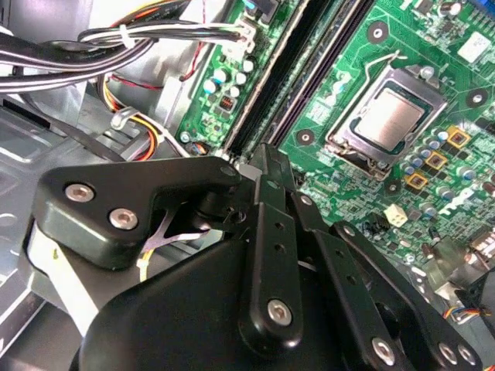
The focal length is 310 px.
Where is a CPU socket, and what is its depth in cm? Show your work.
Pixel: (373, 135)
Endpoints: (350, 162), (420, 79)
Size in the image = √((420 − 350)² + (162 − 79)²) = 109 px
Physical size ≈ 6.6 cm
Depth = focal length × physical size ÷ size in the image = 310 × 6.6 ÷ 109 = 18.8 cm
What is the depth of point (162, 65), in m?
0.21
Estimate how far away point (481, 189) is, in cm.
21.6
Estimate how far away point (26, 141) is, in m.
0.22
